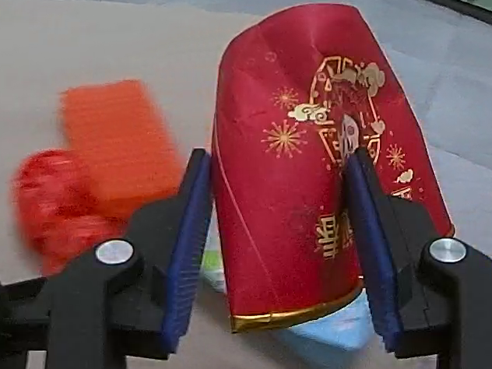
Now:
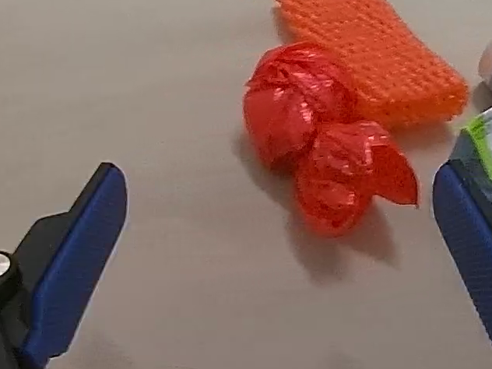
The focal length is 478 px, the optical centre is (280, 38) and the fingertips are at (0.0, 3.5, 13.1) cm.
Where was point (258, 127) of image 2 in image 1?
[17, 216]
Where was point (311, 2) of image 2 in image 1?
[87, 105]
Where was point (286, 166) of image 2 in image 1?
[41, 247]
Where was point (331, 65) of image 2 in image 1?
[70, 171]
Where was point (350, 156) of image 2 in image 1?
[68, 244]
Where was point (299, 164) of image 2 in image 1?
[44, 246]
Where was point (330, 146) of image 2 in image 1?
[57, 234]
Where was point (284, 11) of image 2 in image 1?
[64, 113]
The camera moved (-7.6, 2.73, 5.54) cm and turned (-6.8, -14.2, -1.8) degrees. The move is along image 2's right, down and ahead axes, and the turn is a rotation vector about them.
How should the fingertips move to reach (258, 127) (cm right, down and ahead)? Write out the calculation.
Same point in image 1: (17, 216)
Lens distortion: too large to triangulate
Depth ≈ 20.0 cm
Right of the camera = (x - centre x) · depth / focal length = (258 - 280) · 20.0 / 478 = -0.9 cm
Down from the camera = (y - centre y) · depth / focal length = (127 - 38) · 20.0 / 478 = 3.7 cm
From the fingertips = (right, down, depth) - fingertips = (-0.9, 3.7, 20.0) - (0.0, 3.5, 13.1) = (-0.9, 0.2, 6.9) cm
Would the fingertips close on that exact spot? no
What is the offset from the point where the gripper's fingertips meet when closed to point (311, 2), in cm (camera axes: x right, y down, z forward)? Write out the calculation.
Same point in image 1: (87, 105)
Lens distortion: too large to triangulate
Depth ≈ 28.8 cm
Right of the camera = (x - centre x) · depth / focal length = (311 - 280) · 28.8 / 478 = 1.9 cm
Down from the camera = (y - centre y) · depth / focal length = (2 - 38) · 28.8 / 478 = -2.2 cm
From the fingertips = (right, down, depth) - fingertips = (1.9, -2.2, 28.8) - (0.0, 3.5, 13.1) = (1.9, -5.7, 15.7) cm
Would the fingertips close on that exact spot? no
